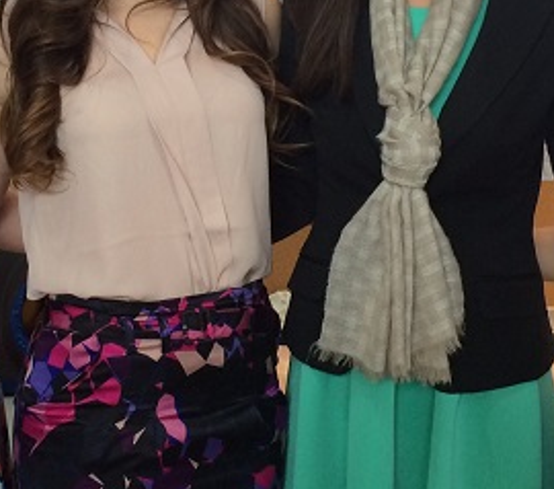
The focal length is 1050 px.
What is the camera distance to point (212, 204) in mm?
1465

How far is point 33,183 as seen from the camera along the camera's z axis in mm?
1435

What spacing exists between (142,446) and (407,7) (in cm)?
72

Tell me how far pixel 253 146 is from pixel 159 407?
389mm

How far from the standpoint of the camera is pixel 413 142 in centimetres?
141

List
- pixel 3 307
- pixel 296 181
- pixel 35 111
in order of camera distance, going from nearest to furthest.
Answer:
pixel 35 111
pixel 296 181
pixel 3 307

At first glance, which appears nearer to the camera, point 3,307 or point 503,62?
point 503,62

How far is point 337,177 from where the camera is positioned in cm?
155

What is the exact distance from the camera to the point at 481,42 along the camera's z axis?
4.81 feet

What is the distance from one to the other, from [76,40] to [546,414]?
872 mm

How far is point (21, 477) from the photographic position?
1.50m

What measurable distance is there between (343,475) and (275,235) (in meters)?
0.40

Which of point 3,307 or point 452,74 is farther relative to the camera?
point 3,307

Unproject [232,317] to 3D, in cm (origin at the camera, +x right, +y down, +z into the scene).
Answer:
(-6, 10, 149)

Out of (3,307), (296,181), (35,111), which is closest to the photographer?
(35,111)

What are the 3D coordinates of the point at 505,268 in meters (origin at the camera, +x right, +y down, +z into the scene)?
(0.33, 0.03, 1.50)

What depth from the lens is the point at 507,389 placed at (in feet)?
4.94

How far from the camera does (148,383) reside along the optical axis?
4.72ft

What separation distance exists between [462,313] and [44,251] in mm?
591

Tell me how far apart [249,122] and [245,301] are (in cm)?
26

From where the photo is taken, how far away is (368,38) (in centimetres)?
152

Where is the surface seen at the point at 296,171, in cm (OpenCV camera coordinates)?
(3, -12, 164)

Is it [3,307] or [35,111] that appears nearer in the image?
[35,111]
